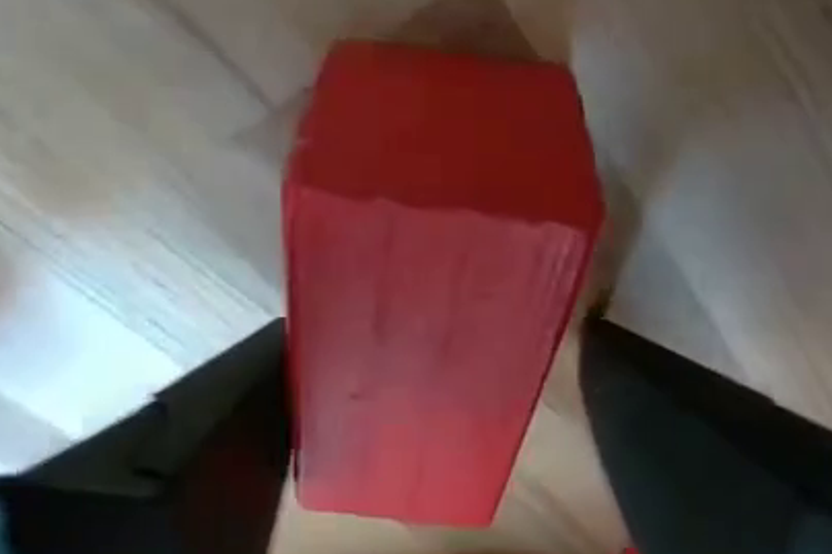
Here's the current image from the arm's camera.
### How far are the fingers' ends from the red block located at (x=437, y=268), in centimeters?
4.1 centimeters

